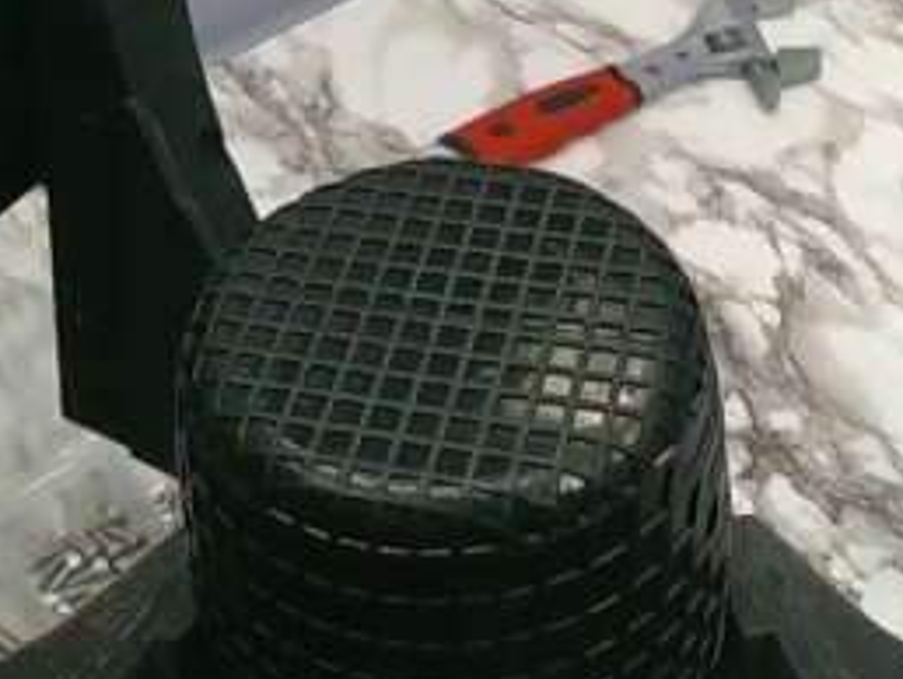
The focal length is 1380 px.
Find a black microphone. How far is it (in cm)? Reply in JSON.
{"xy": [453, 481], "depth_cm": 8.5}
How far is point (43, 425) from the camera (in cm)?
57.6
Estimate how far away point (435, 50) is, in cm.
73.8
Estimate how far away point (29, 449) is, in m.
0.568
